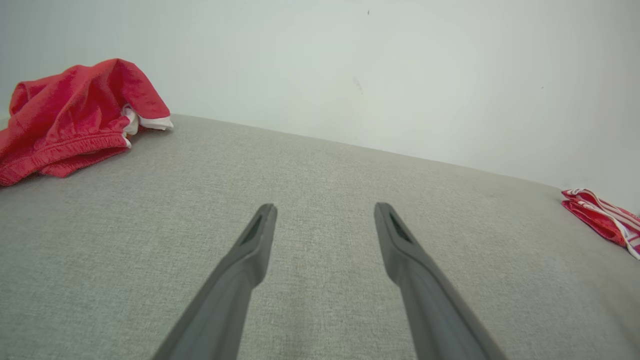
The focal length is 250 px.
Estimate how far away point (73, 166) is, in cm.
23.4
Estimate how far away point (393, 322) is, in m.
0.175
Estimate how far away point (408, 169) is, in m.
0.396
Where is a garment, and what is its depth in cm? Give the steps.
Position in the image: (81, 108)
Edges: (62, 73), (89, 164)
Apparent size = √((89 - 62)² + (164 - 73)²) = 95 px
True size ≈ 9.2 cm
Depth = focal length × true size / apparent size = 250 × 9.2 / 95 = 24.2 cm
